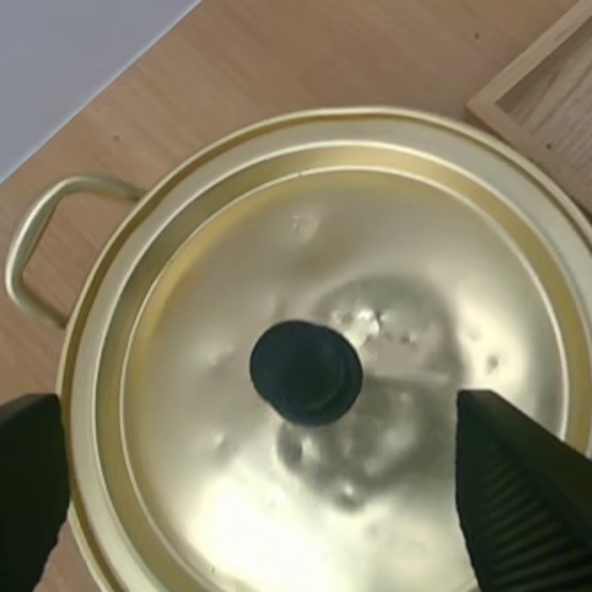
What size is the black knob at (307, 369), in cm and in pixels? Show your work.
Actual size ≈ 2.5 cm
Endpoints: (272, 405), (341, 336)
Apparent size = √((341 - 272)² + (405 - 336)²) = 98 px
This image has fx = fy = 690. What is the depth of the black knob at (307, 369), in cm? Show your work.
Depth = focal length × actual size / apparent size = 690 × 2.5 / 98 = 17.6 cm
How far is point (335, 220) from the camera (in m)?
0.216
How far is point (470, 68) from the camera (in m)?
0.300
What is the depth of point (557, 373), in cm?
18.6
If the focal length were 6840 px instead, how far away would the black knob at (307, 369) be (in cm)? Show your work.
Depth = focal length × actual size / apparent size = 6840 × 2.5 / 98 = 174.5 cm
